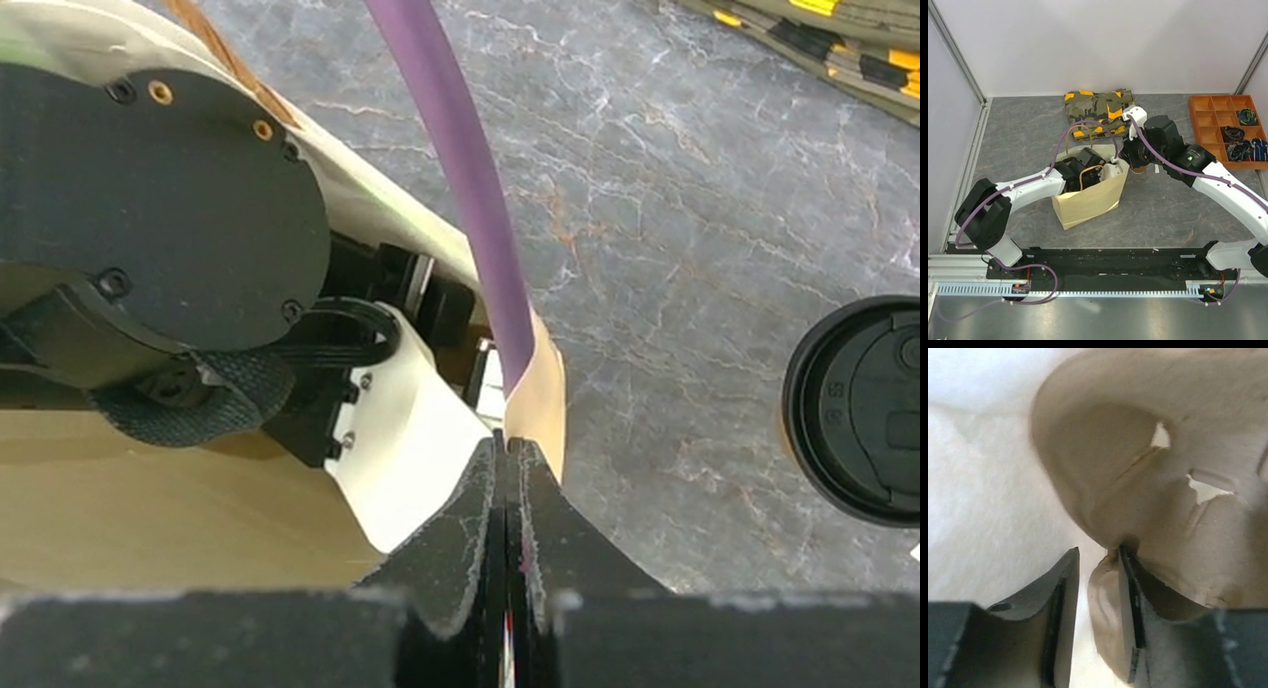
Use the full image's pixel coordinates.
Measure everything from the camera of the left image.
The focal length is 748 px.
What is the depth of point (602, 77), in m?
0.423
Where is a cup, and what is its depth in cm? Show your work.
Position in the image: (903, 407)
Endpoints: (887, 523), (919, 297)
Span in the image = √((919 - 887)² + (523 - 297)²) = 228 px
Actual span ≈ 8.7 cm
Depth = focal length × actual span / span in the image = 748 × 8.7 / 228 = 28.5 cm
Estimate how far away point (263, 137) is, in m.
0.155
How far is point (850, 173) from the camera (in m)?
0.395
